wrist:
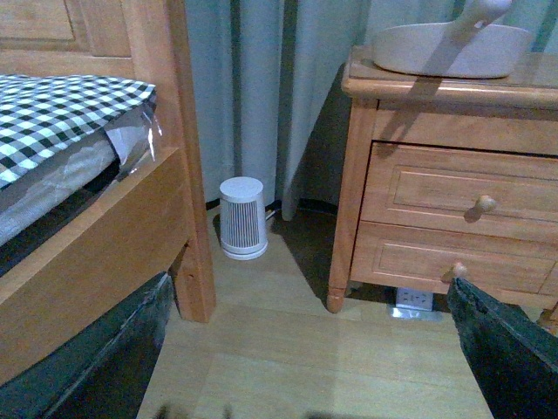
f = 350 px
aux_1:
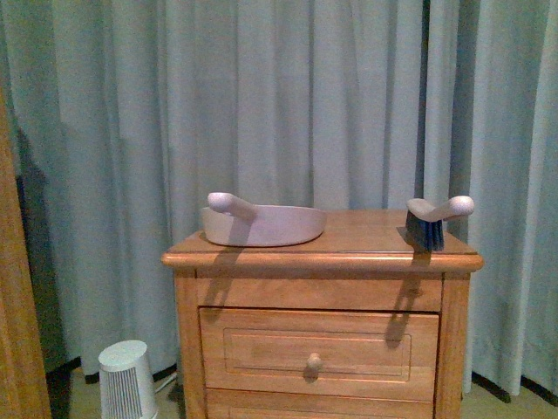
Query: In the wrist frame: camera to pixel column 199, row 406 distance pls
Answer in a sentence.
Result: The camera sees pixel column 199, row 406 at a depth of 595 millimetres.
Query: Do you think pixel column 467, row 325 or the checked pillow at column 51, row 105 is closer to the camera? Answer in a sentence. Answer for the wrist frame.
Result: Weighing pixel column 467, row 325 against the checked pillow at column 51, row 105 for camera distance, the nearer is pixel column 467, row 325.
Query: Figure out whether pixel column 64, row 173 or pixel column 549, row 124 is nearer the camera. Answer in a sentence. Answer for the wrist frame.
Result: Looking at pixel column 549, row 124 and pixel column 64, row 173, what sits nearer the lens is pixel column 64, row 173.
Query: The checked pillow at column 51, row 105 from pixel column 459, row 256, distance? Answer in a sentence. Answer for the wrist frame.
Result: The real-world distance between the checked pillow at column 51, row 105 and pixel column 459, row 256 is approximately 609 millimetres.
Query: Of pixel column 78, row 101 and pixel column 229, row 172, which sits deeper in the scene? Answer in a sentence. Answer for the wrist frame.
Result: Of pixel column 78, row 101 and pixel column 229, row 172, the more remote from the camera is pixel column 229, row 172.
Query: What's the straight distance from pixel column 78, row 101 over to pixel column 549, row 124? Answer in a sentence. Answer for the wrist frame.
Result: As the crow flies, pixel column 78, row 101 to pixel column 549, row 124 is 575 millimetres.
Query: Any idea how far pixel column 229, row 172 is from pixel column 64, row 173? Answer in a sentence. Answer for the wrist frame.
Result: From pixel column 229, row 172 to pixel column 64, row 173 it is 701 millimetres.
